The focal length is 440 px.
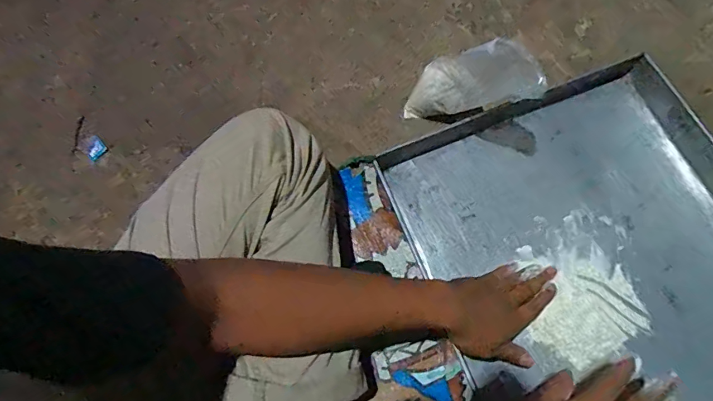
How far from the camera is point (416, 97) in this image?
623 millimetres

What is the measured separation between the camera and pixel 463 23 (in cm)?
71.5

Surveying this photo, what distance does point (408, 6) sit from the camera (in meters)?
0.727

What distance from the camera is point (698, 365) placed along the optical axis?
53.3cm

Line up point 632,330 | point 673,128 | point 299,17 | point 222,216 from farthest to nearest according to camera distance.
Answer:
point 299,17 > point 673,128 > point 632,330 > point 222,216

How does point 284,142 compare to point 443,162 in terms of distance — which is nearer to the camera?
point 284,142

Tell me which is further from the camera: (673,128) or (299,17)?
(299,17)

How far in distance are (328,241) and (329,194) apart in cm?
5.6

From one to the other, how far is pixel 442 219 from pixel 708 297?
339mm

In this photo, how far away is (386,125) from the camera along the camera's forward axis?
0.692 m

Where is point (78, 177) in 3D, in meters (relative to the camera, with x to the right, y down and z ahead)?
(-0.411, -0.033, 0.658)

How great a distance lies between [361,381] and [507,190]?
32.3 cm

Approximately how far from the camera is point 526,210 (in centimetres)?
60.3

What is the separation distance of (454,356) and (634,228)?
294 mm

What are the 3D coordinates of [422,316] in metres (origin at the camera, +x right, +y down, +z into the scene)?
(0.066, 0.115, 0.442)

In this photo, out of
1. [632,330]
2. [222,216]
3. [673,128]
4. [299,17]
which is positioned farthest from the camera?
[299,17]

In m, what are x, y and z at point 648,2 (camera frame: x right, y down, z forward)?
(0.460, -0.312, 0.701)

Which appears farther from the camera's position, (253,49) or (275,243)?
(253,49)

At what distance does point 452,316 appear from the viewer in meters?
0.453

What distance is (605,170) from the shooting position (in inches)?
24.09

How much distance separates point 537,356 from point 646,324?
0.465 feet

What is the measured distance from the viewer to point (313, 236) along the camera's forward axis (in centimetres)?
47.1

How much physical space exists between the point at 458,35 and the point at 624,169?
319 mm
